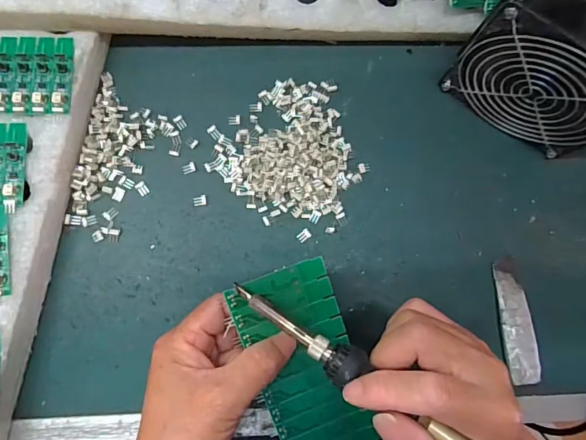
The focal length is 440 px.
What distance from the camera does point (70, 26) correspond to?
0.32m

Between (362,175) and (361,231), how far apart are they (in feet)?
0.15

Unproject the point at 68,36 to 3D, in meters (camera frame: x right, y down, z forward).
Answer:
(-0.175, -0.144, 0.331)

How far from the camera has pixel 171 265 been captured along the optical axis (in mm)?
347

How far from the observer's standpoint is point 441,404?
205 millimetres

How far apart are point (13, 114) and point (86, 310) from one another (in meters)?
0.16

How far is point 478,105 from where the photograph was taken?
14.25 inches

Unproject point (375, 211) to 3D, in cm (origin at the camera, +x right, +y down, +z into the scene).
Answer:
(6.9, -0.8, 36.2)

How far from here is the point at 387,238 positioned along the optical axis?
0.36 m

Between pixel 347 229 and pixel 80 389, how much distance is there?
23.7cm

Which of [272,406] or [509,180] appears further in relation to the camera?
[509,180]

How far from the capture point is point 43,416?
1.074ft

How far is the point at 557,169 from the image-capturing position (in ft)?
1.22

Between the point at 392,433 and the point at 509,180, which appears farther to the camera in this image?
the point at 509,180

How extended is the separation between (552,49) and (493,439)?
23.3 cm

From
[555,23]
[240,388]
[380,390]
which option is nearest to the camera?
[380,390]

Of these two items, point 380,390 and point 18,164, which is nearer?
point 380,390

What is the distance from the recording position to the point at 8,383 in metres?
0.31

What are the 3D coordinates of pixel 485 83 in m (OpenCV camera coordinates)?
(0.150, -0.107, 0.335)

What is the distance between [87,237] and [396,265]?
24.7cm

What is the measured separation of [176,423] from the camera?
23.0 cm

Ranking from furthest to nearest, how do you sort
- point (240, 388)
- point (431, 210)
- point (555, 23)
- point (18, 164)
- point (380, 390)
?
point (431, 210) → point (18, 164) → point (555, 23) → point (240, 388) → point (380, 390)

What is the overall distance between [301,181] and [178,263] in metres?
0.12
